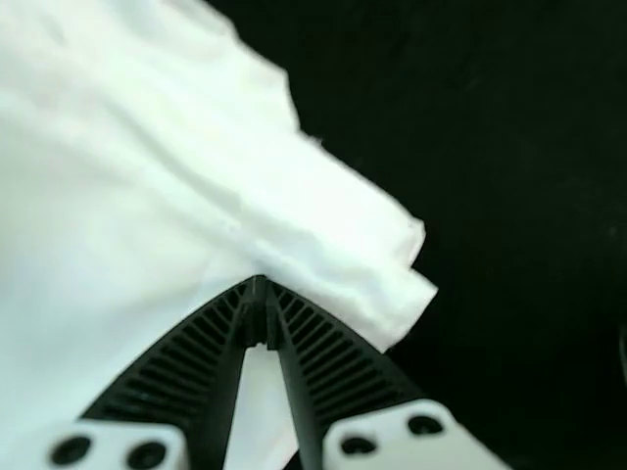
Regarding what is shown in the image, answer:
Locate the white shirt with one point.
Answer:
[147, 196]

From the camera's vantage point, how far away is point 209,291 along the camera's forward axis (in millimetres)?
143

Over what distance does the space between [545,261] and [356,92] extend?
0.260 ft

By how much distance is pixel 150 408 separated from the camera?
3.30 inches

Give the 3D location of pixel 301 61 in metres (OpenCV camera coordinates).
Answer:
(-0.004, -0.054, 0.137)

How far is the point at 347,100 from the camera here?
0.138m

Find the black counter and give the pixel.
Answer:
(509,147)

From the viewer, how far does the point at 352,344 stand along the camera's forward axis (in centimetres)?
10.3

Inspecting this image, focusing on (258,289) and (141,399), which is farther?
(258,289)

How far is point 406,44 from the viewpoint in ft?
0.442

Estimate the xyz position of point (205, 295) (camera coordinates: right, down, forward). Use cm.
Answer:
(-3.5, 2.0, 14.3)

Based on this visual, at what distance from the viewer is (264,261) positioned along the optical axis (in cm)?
13.9

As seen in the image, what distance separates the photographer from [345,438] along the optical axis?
0.249 ft

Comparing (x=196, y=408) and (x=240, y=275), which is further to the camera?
(x=240, y=275)

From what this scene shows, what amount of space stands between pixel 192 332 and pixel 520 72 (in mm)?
119

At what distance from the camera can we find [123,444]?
0.072 metres

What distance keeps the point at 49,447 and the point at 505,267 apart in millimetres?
126
